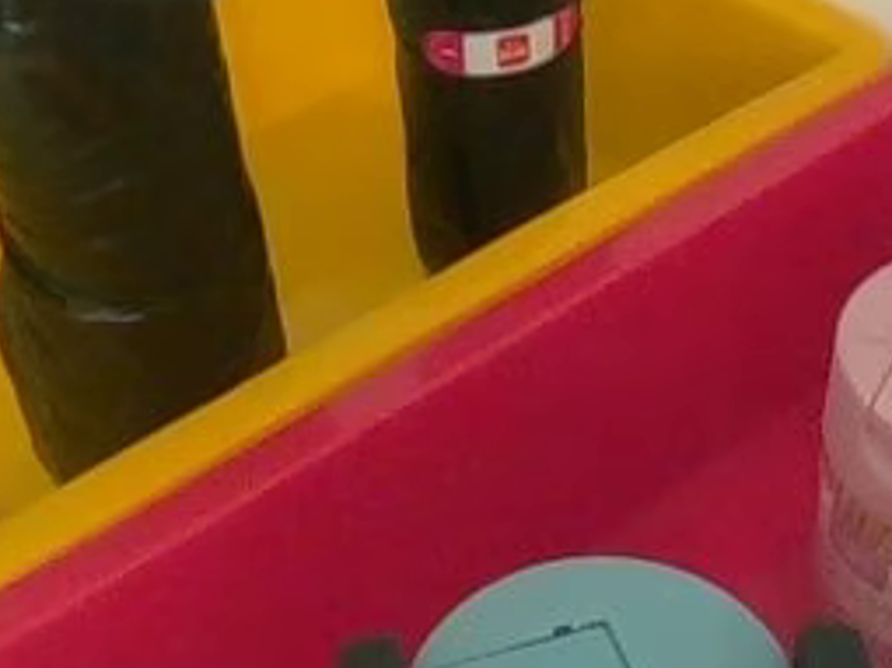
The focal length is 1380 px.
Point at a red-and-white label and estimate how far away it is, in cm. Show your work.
Position in the image: (498, 54)
Edge pixels: (429, 61), (574, 35)
Size in the image = sqrt((574 - 429)**2 + (61 - 35)**2) = 147 px
True size ~ 3.1 cm
Distance = focal length * true size / size in the image = 1380 * 3.1 / 147 = 29.1 cm
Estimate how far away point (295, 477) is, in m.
0.21
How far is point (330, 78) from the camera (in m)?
0.40
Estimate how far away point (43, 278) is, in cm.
25.1
